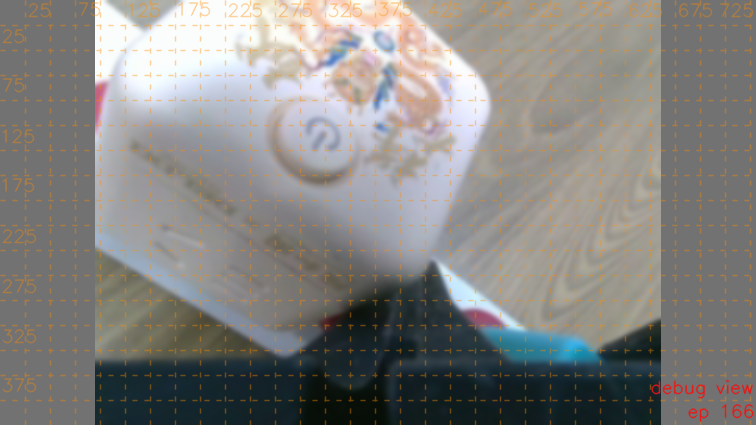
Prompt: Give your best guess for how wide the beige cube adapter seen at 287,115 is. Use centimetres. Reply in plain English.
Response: I'd say 5.6 centimeters.

